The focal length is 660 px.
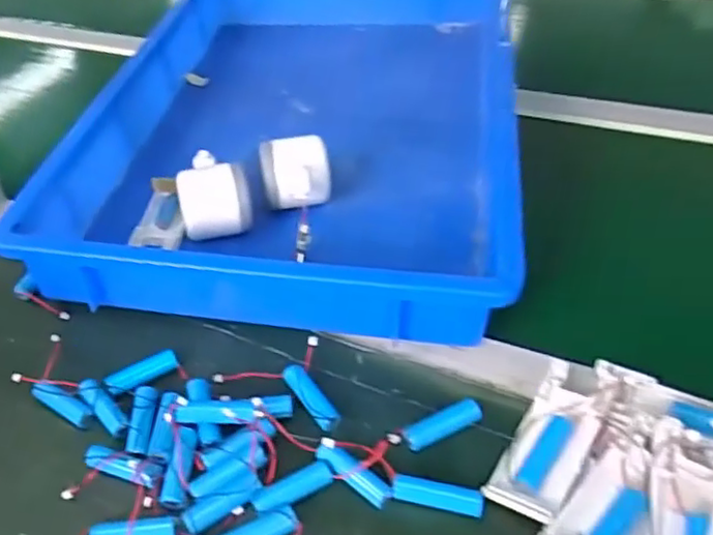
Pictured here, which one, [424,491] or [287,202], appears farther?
[287,202]

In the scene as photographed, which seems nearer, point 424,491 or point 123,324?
point 424,491

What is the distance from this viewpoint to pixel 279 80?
74.0 cm

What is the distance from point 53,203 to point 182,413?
0.215 metres

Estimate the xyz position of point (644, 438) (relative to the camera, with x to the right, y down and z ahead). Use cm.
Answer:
(15.6, 9.5, 39.5)

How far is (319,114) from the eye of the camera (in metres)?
0.688

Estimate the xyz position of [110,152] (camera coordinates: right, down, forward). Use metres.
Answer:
(-0.227, -0.106, 0.585)

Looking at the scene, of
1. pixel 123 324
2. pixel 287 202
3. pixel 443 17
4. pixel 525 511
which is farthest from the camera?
pixel 443 17

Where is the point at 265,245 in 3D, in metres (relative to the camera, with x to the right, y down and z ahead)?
(-0.076, -0.018, 0.537)

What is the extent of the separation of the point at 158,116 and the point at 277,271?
296 millimetres

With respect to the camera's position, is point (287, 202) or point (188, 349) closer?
point (188, 349)

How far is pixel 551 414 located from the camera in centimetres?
42.3

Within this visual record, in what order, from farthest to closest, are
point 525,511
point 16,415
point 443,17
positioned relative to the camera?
point 443,17
point 16,415
point 525,511

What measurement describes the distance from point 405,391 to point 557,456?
100 millimetres

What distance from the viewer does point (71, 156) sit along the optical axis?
519mm

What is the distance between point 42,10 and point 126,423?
142.7cm

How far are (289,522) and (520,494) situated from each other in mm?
131

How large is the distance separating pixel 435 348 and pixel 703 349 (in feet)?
0.591

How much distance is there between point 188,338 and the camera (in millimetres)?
472

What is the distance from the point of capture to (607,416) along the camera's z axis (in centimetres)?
42.1

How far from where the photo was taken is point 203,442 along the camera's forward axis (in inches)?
16.12

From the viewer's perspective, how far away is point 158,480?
38.8cm

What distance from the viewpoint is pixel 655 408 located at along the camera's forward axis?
43.9cm
